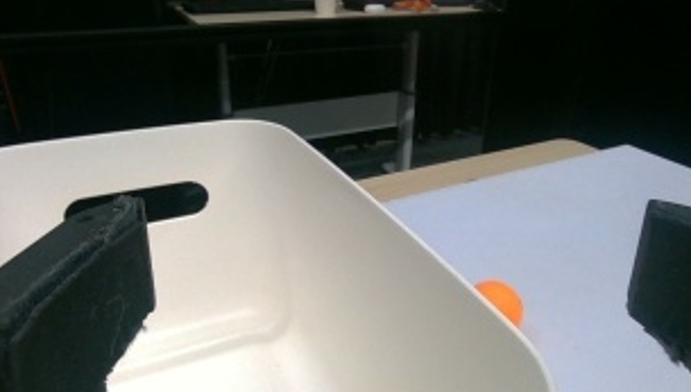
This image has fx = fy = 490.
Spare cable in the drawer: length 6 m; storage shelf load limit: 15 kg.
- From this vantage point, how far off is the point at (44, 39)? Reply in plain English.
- About 95.6 cm.
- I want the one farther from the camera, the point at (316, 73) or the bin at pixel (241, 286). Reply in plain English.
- That's the point at (316, 73).
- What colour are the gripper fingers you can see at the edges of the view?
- The gripper fingers are black.
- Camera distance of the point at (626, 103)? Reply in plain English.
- Roughly 129.4 cm.
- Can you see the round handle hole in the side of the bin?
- There is a handle hole in the bin, but it's a long slot with rounded ends rather than round.
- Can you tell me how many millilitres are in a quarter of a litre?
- There are 250 millilitres in a quarter of a litre.
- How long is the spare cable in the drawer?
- 6 m
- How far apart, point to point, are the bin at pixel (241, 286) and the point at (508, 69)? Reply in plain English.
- I get 163.8 cm.
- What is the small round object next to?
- It is next to the large bin, on the pale surface to the bin's right.
